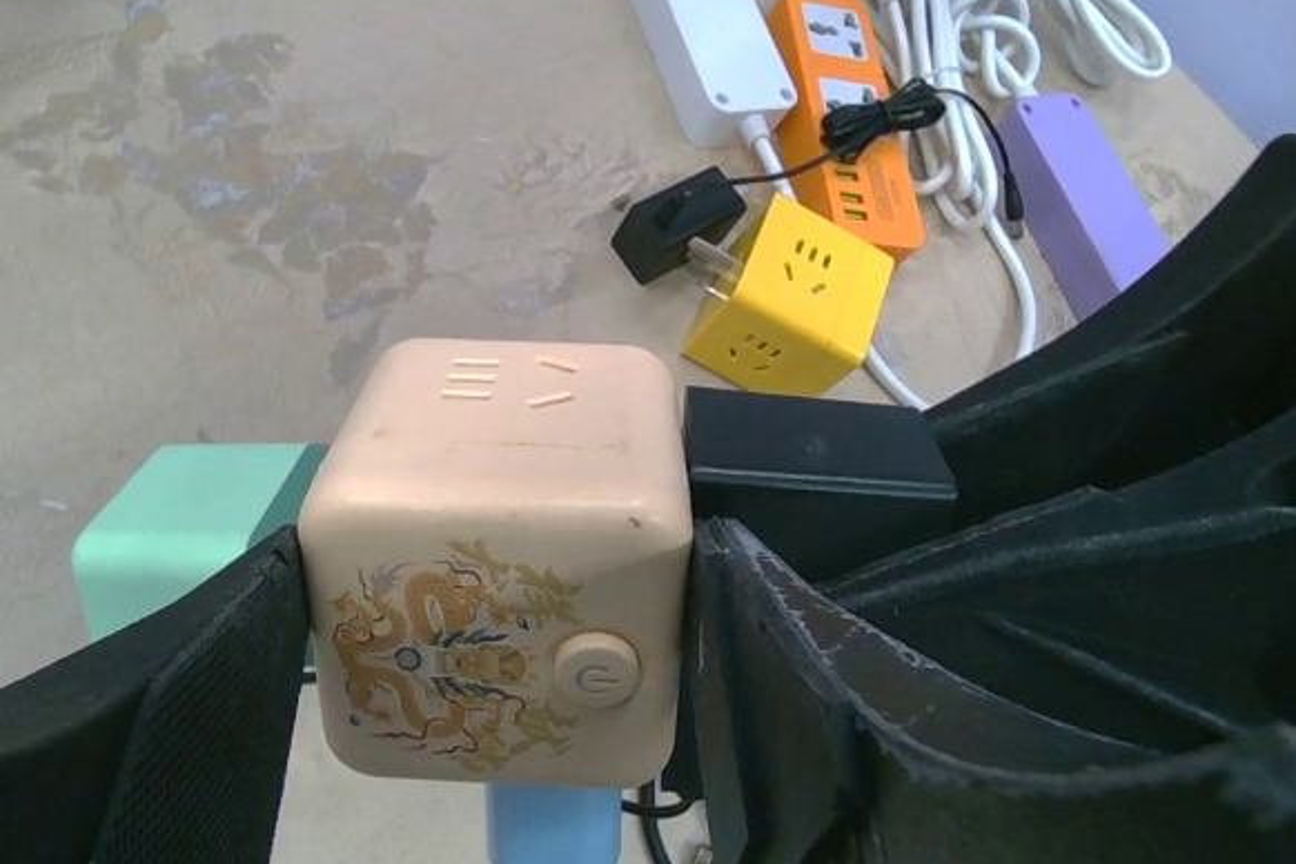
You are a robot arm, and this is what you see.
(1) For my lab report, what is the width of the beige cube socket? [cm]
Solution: Around 5.4 cm across.
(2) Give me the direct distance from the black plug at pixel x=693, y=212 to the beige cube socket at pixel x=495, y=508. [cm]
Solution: I'd say 29.8 cm.
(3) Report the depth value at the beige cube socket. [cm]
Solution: About 13.2 cm from the camera.
